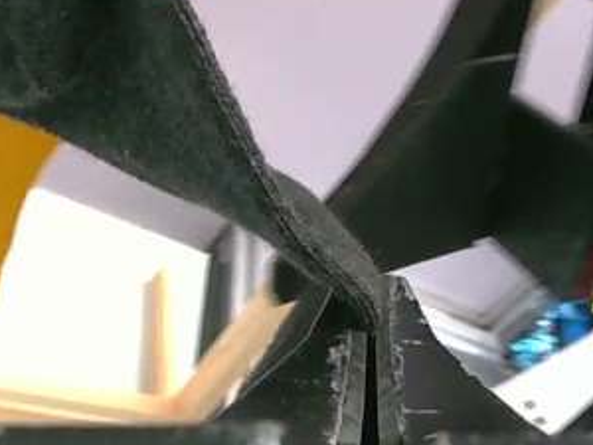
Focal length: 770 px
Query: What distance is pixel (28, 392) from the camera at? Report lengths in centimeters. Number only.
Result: 44.2
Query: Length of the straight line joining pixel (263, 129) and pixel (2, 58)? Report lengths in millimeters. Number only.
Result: 498
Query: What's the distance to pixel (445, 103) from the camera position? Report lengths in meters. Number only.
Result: 0.192
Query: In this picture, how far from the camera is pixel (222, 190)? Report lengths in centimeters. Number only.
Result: 11.1
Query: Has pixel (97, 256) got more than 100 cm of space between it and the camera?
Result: no
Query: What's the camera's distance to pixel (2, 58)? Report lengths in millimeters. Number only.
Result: 117
